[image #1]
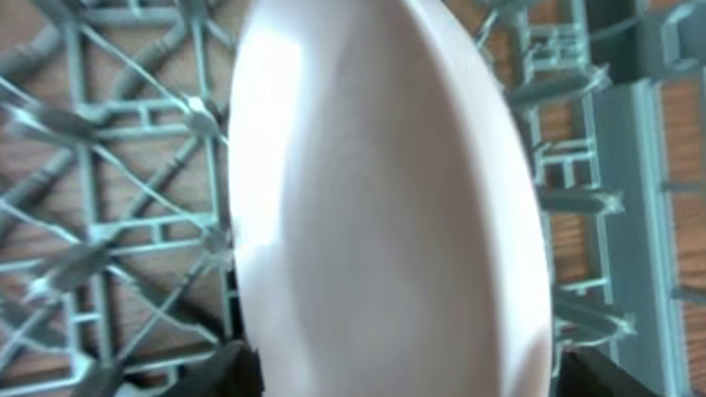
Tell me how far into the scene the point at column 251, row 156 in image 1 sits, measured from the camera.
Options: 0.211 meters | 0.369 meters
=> 0.211 meters
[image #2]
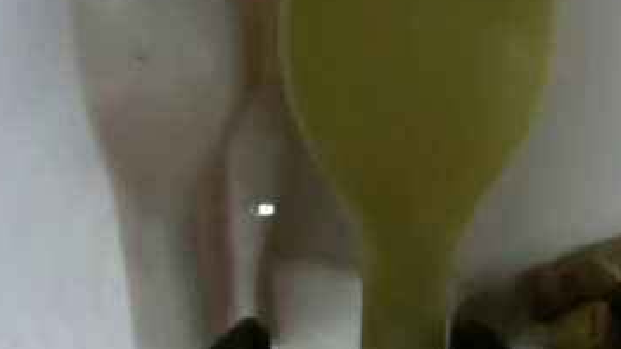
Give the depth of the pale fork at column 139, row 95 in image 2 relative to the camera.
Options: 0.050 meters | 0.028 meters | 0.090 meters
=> 0.090 meters
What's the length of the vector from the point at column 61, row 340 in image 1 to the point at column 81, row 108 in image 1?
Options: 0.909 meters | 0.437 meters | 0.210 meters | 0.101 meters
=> 0.101 meters
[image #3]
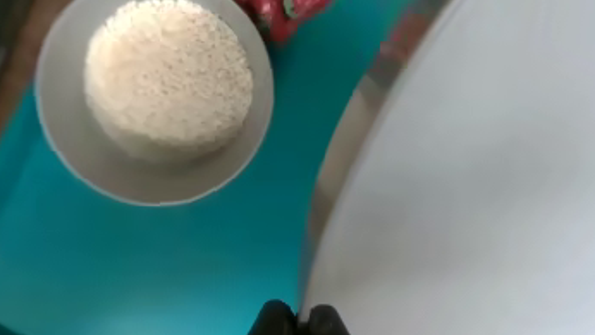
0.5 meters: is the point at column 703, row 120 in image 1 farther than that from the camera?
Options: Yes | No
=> No
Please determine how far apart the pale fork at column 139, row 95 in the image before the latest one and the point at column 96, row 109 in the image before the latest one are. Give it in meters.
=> 0.008 meters.
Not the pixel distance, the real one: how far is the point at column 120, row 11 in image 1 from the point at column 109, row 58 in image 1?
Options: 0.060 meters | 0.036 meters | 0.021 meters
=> 0.021 meters
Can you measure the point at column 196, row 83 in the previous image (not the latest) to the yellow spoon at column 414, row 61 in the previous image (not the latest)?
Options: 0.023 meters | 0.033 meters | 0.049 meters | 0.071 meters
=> 0.033 meters
